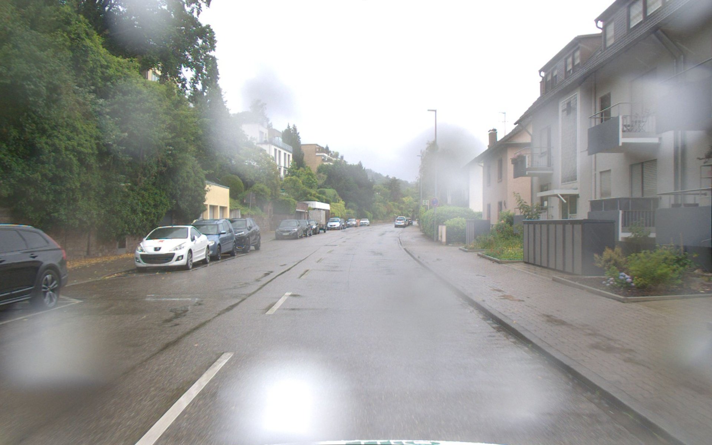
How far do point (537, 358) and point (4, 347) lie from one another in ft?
22.2

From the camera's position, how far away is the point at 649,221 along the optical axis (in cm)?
1865

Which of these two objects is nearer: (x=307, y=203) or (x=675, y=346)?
(x=675, y=346)

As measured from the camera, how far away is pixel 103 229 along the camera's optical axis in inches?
945

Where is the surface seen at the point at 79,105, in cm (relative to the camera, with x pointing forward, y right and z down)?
(2165, -1021, -391)

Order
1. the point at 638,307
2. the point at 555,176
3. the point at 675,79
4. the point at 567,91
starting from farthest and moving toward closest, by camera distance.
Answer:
the point at 555,176 → the point at 567,91 → the point at 675,79 → the point at 638,307

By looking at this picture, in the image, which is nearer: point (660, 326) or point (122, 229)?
point (660, 326)

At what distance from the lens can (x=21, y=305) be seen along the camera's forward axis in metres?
9.96

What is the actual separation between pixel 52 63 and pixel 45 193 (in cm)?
421

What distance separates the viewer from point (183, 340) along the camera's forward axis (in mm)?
7816

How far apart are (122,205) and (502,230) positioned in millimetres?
17891

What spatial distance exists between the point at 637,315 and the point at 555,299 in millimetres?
2116

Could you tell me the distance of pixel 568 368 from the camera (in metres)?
6.53

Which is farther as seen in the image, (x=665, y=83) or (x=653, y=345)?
(x=665, y=83)

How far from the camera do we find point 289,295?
41.6 feet

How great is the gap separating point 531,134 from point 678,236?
19046 millimetres

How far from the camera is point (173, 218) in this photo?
33139mm

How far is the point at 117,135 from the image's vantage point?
73.7ft

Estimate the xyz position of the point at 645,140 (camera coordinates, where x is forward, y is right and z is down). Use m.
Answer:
(18.63, 8.83, -2.32)

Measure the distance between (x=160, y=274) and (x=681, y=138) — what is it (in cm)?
1621

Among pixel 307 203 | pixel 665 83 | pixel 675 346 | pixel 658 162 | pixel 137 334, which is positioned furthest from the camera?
pixel 307 203

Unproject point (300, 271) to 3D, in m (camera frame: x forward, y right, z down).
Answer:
(18.13, -1.86, 1.51)

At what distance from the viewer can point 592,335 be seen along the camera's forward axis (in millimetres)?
8098
